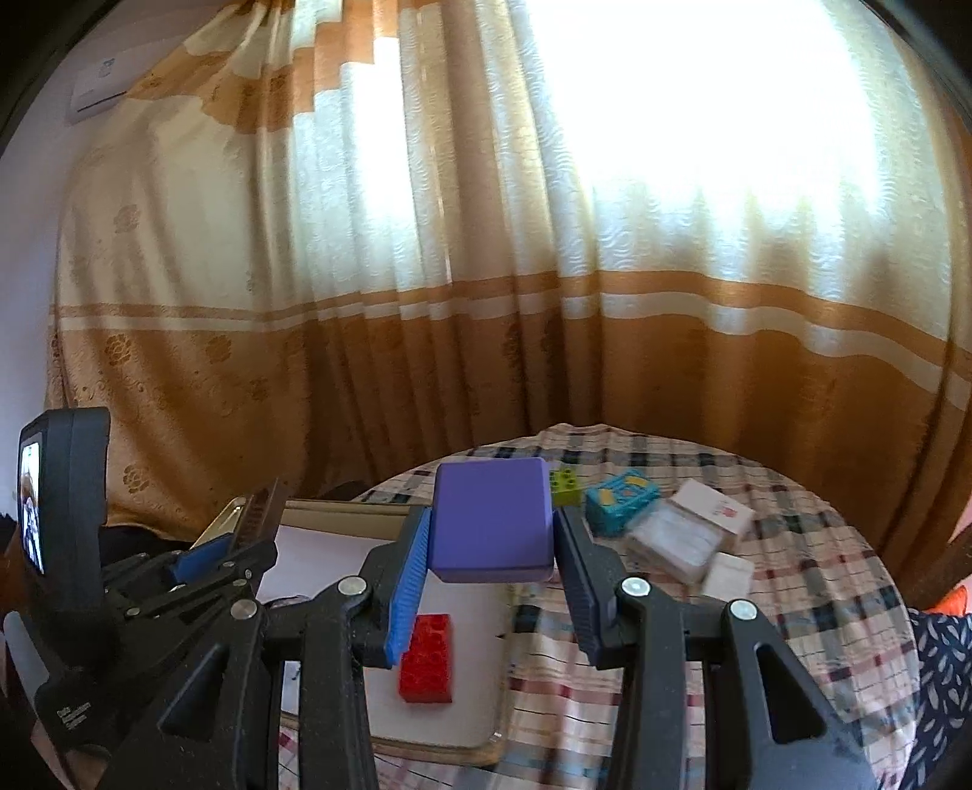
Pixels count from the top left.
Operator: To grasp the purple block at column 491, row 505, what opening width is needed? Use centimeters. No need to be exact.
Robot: 4 cm
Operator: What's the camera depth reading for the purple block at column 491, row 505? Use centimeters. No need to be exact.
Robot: 11 cm
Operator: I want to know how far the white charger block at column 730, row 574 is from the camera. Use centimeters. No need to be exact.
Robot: 22 cm
